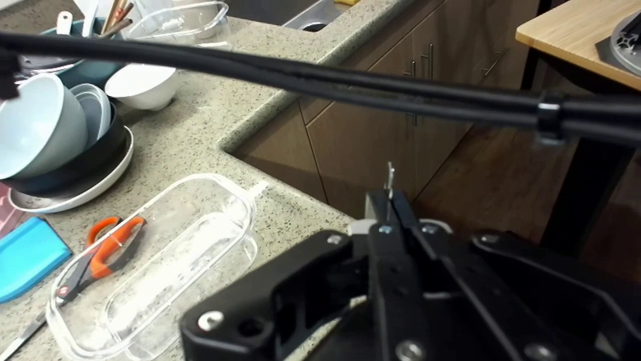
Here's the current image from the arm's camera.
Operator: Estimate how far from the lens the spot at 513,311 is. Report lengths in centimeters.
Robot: ~7.9 cm
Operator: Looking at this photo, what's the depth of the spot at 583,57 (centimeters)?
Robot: ~59.5 cm
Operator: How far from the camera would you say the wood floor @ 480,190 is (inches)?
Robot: ~56.7 in
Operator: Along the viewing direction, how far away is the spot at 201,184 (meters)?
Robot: ~0.485 m
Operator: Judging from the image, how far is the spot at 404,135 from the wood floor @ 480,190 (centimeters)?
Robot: ~55.0 cm
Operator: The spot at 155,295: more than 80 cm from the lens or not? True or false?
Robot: False
